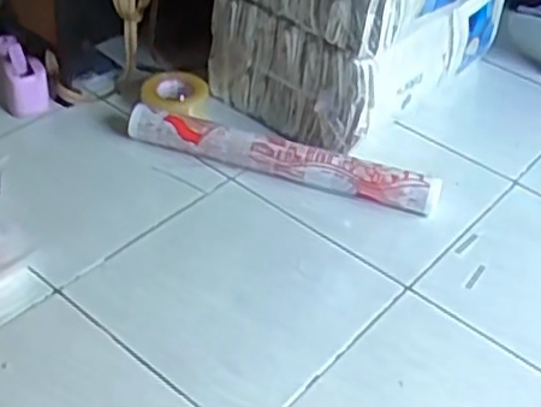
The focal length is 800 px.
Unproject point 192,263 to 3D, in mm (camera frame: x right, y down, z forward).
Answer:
(-129, 99, 1337)

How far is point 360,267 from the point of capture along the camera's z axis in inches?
53.68

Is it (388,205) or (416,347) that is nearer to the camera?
(416,347)

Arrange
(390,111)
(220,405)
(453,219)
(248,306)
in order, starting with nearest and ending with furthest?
(220,405), (248,306), (453,219), (390,111)

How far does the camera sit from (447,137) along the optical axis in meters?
1.678

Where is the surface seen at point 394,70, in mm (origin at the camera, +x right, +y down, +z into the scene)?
(241, -257, 1523)

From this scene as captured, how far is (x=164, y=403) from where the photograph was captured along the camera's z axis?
1126mm

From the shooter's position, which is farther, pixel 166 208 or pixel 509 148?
pixel 509 148

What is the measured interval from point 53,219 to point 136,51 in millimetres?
485

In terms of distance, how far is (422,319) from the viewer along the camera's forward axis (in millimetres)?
1282

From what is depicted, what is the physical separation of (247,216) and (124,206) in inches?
8.93

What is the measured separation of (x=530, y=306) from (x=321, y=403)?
16.83 inches

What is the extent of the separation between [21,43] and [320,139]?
2.126 feet

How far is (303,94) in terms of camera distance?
153.5 centimetres

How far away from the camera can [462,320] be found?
4.228ft

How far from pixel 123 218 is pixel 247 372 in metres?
0.409

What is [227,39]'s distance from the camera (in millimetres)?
1638

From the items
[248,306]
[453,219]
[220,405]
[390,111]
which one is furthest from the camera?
[390,111]

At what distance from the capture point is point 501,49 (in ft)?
6.729

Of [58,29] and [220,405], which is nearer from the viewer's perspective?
[220,405]

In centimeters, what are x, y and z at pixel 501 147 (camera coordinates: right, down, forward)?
(48.6, -11.7, 165.8)

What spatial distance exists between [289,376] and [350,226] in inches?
13.40

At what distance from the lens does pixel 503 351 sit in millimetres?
1244
